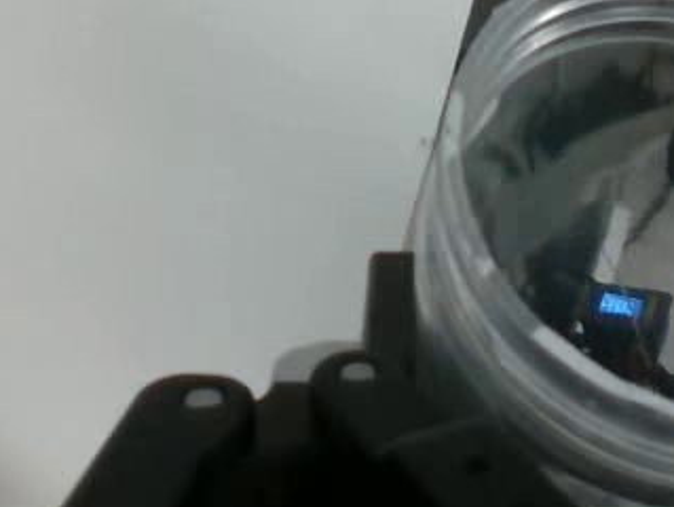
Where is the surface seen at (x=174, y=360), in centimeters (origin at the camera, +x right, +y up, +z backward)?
(-6.1, -4.0, -48.8)

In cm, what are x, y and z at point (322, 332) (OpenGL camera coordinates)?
(-0.6, -3.2, -51.9)

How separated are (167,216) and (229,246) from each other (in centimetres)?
2.7

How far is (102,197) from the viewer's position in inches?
19.48

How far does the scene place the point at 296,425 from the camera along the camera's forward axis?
14.6cm

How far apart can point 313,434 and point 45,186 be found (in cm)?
35.9

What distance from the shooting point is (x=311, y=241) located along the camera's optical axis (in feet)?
1.740

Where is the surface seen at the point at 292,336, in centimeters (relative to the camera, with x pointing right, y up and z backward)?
(-1.8, -3.3, -51.3)

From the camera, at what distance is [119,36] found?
1.704ft

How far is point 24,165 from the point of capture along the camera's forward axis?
484 mm

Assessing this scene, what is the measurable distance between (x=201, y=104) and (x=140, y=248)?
7.0 centimetres

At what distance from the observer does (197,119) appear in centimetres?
52.4

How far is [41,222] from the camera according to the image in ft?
1.576

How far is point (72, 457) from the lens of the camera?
1.510 ft

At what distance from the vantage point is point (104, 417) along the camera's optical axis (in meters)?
0.469

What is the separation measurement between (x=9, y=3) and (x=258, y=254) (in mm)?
138
